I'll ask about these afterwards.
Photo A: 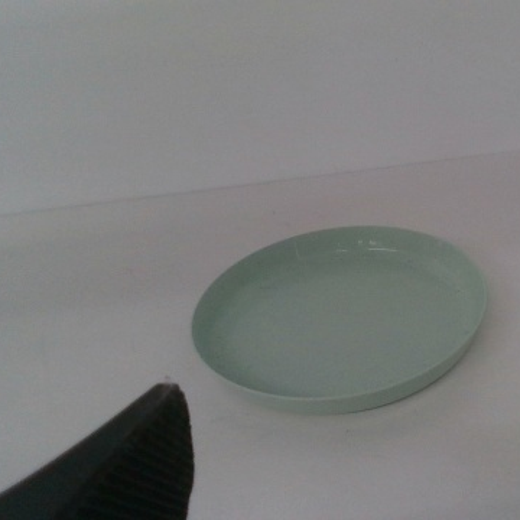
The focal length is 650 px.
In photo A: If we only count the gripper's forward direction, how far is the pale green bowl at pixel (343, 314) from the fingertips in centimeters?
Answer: 29.2 cm
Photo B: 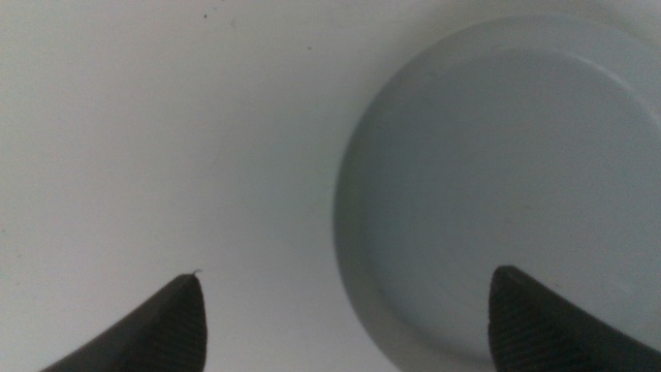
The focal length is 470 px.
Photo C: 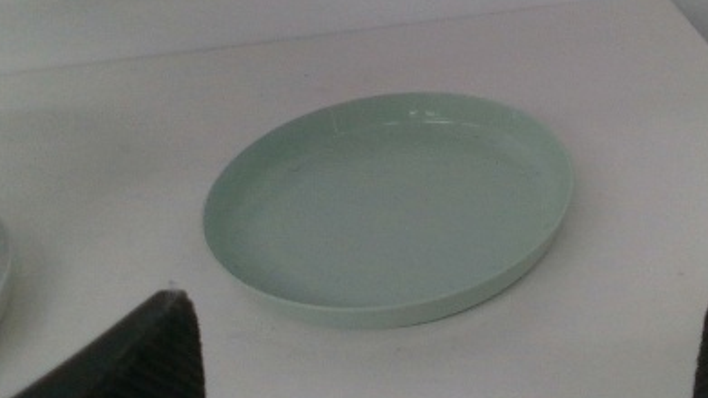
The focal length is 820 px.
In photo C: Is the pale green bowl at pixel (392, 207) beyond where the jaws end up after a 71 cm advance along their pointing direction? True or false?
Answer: false
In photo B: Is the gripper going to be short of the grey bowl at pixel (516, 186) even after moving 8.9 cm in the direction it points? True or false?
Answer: true
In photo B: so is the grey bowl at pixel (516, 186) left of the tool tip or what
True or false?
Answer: false
